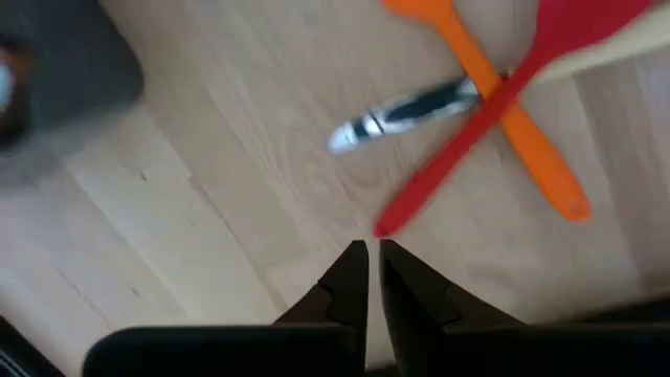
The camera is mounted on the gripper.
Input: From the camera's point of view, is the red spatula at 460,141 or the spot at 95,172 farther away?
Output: the spot at 95,172
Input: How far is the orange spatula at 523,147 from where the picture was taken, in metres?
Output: 0.189 m
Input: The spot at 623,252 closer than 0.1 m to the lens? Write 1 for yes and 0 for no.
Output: 0
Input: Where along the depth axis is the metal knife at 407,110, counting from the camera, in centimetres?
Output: 19.7 cm
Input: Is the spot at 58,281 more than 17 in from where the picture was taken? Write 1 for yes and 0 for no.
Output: 0
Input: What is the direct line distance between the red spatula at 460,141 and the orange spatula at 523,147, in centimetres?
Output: 3.5 cm
